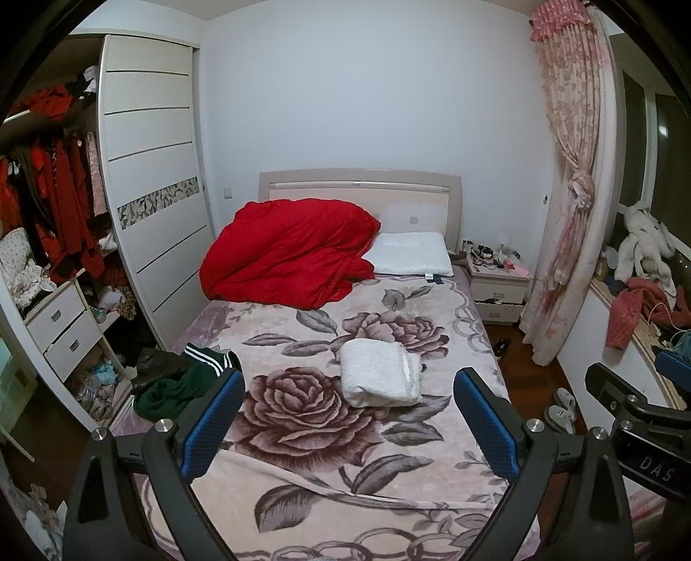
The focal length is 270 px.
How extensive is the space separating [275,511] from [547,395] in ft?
6.540

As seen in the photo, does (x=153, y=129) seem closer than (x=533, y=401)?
Yes

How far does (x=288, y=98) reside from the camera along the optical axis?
1501 mm

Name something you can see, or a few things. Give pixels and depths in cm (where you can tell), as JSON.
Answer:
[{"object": "curtain", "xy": [566, 216], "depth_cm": 139.2}, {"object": "folded white garment", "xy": [380, 379], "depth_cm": 84.6}, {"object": "open wardrobe", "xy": [56, 225]}, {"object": "white pillow", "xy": [410, 253], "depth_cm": 155.0}, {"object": "bed", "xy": [302, 436], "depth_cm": 69.8}, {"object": "red duvet", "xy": [290, 255], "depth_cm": 136.0}]

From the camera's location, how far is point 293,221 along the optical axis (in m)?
1.377

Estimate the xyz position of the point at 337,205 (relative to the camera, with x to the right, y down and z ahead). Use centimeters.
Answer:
(-5.8, -52.7, 149.9)

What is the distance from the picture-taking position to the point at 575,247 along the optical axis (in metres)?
1.344

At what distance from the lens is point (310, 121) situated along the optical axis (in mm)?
1591

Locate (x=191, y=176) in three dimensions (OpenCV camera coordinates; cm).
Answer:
(-125.2, -96.0, 173.4)

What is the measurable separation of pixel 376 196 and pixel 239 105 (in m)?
1.307

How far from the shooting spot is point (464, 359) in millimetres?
952

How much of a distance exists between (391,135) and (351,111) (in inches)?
12.94

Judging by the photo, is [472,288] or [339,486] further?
[472,288]

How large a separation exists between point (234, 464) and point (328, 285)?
0.911 m

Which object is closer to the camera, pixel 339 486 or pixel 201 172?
pixel 339 486

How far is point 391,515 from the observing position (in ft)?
1.601

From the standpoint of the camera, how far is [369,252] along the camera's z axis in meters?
1.577

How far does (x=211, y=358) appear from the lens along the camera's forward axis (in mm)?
886
